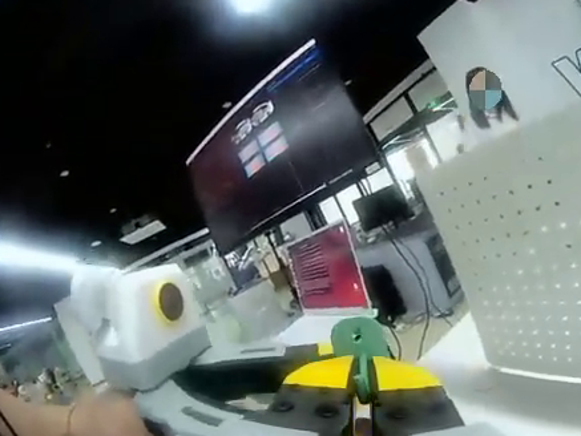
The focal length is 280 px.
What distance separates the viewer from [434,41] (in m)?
2.209

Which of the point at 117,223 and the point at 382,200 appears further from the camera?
the point at 117,223

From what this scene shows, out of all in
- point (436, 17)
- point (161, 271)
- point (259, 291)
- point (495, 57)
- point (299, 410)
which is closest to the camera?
point (299, 410)

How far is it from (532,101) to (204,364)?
2.796 meters

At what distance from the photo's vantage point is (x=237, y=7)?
4.904 ft

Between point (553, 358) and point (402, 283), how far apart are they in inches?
94.51

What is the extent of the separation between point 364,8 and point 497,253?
8.233 ft

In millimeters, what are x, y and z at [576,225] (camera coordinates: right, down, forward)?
(280, 5, 171)

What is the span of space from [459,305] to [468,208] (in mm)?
2402

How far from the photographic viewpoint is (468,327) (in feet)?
1.695

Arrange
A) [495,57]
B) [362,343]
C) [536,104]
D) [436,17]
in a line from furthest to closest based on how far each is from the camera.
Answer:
[436,17] → [495,57] → [536,104] → [362,343]

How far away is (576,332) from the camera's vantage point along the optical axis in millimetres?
185

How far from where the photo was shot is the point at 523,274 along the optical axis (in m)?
0.252

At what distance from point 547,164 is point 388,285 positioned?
250.0 cm

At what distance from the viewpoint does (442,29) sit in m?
2.069

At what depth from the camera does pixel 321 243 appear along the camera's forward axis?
0.769 meters

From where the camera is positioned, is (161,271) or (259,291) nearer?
(161,271)

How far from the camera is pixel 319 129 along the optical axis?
23.22 inches

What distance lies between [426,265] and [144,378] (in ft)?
8.257

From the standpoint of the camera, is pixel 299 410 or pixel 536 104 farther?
pixel 536 104

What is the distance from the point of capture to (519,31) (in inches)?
56.82

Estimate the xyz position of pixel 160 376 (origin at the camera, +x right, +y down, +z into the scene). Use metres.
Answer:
(-0.080, 0.086, 0.129)

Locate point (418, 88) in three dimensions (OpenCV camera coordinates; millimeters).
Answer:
(1702, -1871, 3373)
